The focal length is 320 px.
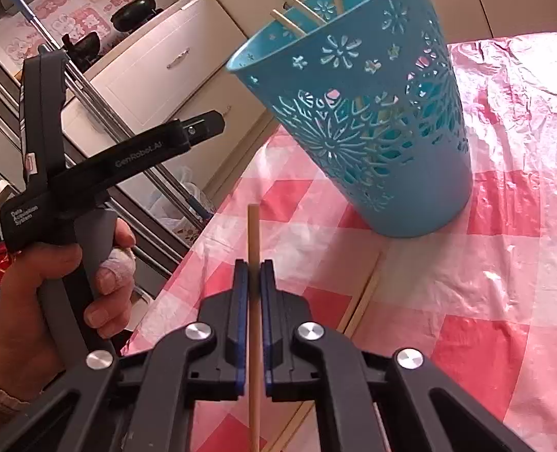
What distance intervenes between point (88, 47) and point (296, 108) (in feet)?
4.64

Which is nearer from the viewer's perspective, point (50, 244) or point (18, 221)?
point (18, 221)

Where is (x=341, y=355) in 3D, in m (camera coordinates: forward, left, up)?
(0.071, -0.015, -0.031)

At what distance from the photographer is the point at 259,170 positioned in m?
0.39

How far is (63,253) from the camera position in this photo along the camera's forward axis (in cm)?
14.3

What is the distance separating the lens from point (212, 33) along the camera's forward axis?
121.4cm

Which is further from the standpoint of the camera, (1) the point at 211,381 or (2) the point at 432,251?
(2) the point at 432,251

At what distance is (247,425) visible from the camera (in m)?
0.18

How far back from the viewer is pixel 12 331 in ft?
0.44

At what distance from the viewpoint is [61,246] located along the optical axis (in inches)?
5.62

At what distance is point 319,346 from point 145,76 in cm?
124.8

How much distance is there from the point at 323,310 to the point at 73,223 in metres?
0.17

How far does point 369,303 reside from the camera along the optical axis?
7.82 inches

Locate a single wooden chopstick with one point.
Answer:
(253, 239)

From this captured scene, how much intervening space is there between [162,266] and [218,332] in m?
0.54

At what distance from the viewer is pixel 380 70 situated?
11.9cm

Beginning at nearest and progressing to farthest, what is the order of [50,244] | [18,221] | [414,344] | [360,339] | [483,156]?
[18,221] < [50,244] < [414,344] < [360,339] < [483,156]

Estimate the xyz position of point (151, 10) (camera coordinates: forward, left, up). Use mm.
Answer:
(1208, 622, 1065)

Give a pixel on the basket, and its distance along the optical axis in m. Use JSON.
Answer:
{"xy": [362, 106], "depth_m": 0.133}
